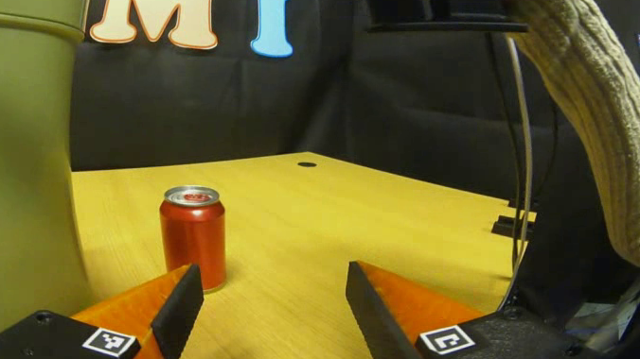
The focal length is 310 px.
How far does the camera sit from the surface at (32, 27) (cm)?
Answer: 5.3 centimeters
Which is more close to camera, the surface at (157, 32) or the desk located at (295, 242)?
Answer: the desk located at (295, 242)
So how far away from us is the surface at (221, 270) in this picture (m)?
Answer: 0.238 meters
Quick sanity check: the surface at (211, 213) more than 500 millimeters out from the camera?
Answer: nope
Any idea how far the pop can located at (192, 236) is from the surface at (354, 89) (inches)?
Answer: 39.1 inches
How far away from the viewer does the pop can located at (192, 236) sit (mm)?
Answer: 209 millimeters
